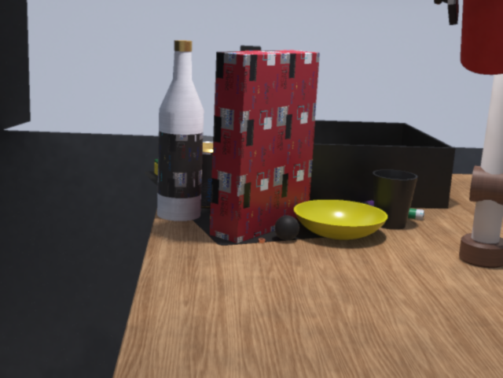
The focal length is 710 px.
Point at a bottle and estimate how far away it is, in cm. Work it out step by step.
Location: (180, 142)
Edge pixels: (178, 220), (182, 40)
Span in the image = √((182 − 178)² + (220 − 40)²) = 180 px
Physical span ≈ 30.2 cm
Distance from the camera = focal length × physical span ÷ span in the image = 710 × 30.2 ÷ 180 = 119.1 cm
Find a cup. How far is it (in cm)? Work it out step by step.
Location: (394, 195)
Edge pixels: (373, 199), (411, 199)
Span in the image = 411 − 373 = 38 px
Physical span ≈ 6.4 cm
Distance from the camera = focal length × physical span ÷ span in the image = 710 × 6.4 ÷ 38 = 119.6 cm
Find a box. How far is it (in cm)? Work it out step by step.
Location: (261, 139)
Edge pixels: (261, 235), (267, 51)
Span in the image = √((267 − 261)² + (235 − 51)²) = 184 px
Physical span ≈ 29.6 cm
Distance from the camera = focal length × physical span ÷ span in the image = 710 × 29.6 ÷ 184 = 114.2 cm
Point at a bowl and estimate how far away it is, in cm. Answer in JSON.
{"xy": [339, 216], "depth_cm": 123.9}
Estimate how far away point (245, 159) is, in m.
1.085
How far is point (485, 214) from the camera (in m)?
1.053
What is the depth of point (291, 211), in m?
1.212
